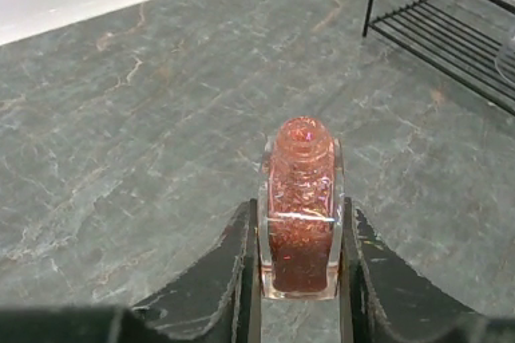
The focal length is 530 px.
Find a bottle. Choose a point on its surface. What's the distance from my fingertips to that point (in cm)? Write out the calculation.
Where the fingertips would meet: at (306, 214), depth ≈ 14.9 cm
Bottle: at (300, 201), depth ≈ 12.2 cm
Ahead = object depth - fingertip depth = 12.2 - 14.9 = -2.7 cm
Right of the fingertips ≈ -0.1 cm
Down from the fingertips ≈ -0.6 cm
Straight-line distance = √(ahead² + right² + down²) = √((-2.7)² + (-0.1)² + (-0.6)²) = 2.8 cm
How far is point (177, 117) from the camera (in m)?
0.484
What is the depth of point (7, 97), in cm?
48.4
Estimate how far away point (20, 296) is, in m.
0.343
